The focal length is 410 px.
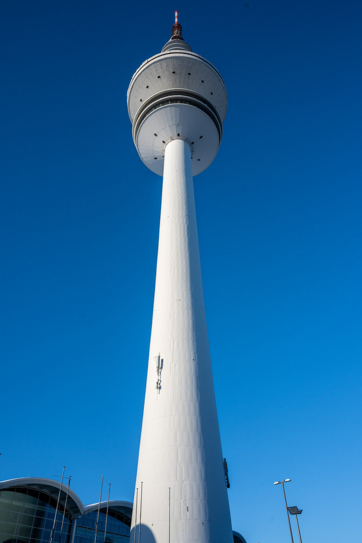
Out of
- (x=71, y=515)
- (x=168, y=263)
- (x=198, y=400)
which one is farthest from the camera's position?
(x=71, y=515)

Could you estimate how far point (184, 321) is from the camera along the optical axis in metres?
27.7

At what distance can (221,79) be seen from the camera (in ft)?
137

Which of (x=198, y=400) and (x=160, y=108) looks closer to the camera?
(x=198, y=400)

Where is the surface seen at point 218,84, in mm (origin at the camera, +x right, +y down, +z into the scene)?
(3781, -18606, 41281)

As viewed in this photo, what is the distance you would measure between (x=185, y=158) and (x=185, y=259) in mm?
11728

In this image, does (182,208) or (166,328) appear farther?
(182,208)

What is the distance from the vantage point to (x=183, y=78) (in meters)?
39.5

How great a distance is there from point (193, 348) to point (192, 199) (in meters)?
14.0

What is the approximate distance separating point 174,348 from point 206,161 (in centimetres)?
2390

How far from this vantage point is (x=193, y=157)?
139 ft

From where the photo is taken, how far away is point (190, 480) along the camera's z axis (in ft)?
71.8

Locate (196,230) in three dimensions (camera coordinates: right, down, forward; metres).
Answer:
(1.28, -3.35, 33.47)

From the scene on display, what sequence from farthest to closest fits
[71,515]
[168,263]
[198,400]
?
[71,515] > [168,263] > [198,400]

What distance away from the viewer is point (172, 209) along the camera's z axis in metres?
34.1

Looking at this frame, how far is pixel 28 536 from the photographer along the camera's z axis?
111 ft

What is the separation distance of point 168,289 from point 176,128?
58.4ft

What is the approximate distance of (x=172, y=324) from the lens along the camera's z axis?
27766mm

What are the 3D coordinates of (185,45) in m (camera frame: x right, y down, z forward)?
(0.53, -25.27, 46.34)

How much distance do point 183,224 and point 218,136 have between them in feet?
46.0

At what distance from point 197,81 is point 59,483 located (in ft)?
126

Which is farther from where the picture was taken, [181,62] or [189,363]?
[181,62]

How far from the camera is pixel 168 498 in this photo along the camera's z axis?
21516 millimetres
